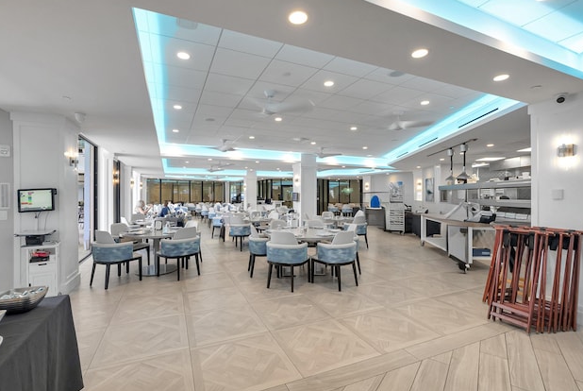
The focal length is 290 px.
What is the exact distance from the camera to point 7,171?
445cm

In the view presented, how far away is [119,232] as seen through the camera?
638 cm

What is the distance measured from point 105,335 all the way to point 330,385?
248cm

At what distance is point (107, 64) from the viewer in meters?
2.91

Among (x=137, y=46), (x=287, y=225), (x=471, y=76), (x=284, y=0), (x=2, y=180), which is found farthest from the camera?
(x=287, y=225)

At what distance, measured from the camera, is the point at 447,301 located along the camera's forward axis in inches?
167

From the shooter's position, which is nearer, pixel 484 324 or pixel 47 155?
pixel 484 324

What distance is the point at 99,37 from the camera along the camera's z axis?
2.41 m

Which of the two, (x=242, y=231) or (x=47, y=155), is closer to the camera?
(x=47, y=155)

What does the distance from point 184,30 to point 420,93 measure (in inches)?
151

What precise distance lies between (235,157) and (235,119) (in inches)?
191

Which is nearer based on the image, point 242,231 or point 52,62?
point 52,62

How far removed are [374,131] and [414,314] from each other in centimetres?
527

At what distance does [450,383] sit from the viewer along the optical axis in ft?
7.81

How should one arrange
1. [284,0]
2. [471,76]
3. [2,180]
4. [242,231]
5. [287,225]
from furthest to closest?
[242,231]
[287,225]
[2,180]
[471,76]
[284,0]

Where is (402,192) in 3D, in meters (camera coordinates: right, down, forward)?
(6.78, -0.21, 17.87)

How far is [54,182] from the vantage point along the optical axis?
4608 millimetres

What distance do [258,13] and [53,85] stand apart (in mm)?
2820

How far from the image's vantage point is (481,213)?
6530mm

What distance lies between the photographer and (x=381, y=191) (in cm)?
1907

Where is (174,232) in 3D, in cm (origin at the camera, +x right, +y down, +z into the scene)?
(-226, 71, 566)

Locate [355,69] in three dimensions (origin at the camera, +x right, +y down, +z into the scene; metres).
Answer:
(0.89, -1.76, 4.08)

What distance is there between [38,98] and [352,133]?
654 cm
